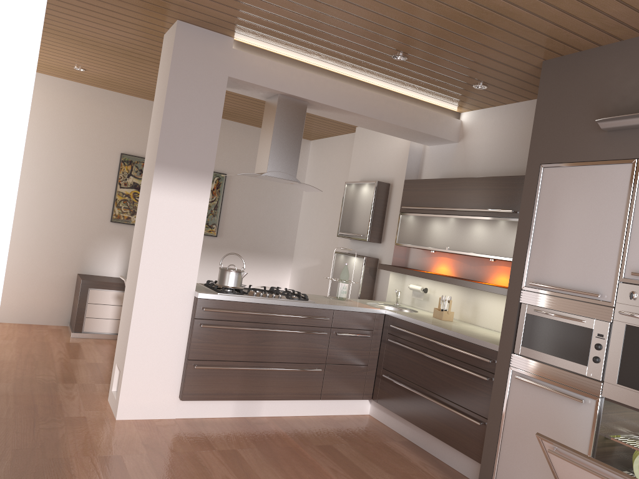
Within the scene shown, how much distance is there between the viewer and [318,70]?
4236mm

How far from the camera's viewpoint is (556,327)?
309cm

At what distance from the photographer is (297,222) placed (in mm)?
7483

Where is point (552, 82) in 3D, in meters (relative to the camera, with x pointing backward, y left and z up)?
(-3.34, -1.41, 0.95)

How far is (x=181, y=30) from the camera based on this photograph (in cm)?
371

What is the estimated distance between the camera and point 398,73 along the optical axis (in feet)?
13.4

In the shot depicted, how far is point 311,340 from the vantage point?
426 centimetres

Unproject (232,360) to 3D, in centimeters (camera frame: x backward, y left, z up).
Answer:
(-396, 62, -86)

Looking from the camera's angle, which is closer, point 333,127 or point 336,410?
point 336,410

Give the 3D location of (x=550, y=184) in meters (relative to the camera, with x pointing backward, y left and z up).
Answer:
(-3.26, -1.36, 0.32)

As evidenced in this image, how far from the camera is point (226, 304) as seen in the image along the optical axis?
12.8ft

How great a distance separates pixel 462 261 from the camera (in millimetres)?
4660

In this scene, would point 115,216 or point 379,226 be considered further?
point 115,216

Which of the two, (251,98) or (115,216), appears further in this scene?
(115,216)

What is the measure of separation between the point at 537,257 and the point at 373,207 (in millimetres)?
2294

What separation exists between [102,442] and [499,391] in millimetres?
2416

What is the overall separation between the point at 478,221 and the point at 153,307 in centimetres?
242

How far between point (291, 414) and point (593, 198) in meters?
2.67

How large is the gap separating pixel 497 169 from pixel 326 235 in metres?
2.72

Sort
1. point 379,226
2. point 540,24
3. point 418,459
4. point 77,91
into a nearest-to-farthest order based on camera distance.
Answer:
point 540,24, point 418,459, point 379,226, point 77,91

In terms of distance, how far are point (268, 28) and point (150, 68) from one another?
1.90 metres

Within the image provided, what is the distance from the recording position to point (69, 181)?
20.1 ft

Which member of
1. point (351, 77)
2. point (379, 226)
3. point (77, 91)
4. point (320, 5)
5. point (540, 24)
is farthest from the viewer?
point (77, 91)
